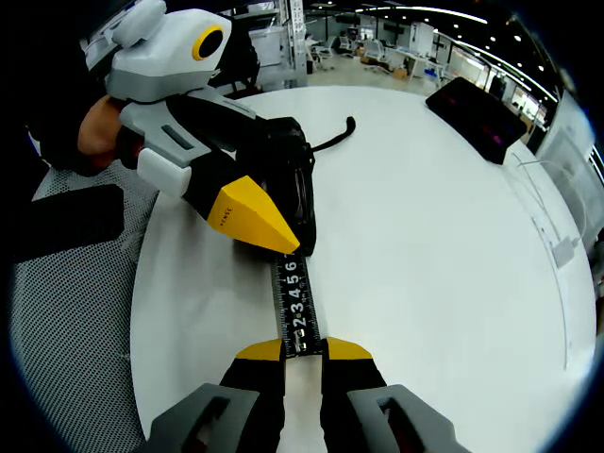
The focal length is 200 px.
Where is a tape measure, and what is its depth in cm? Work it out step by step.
Position in the image: (294, 306)
Edges: (275, 309), (312, 301)
Size in the image = sqrt((312 - 275)^2 + (309 - 301)^2) = 38 px
True size: about 2.3 cm
Distance = focal length * true size / size in the image = 200 * 2.3 / 38 = 12.1 cm
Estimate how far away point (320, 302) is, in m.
0.138
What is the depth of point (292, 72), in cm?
80.2
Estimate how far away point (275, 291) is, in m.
0.139
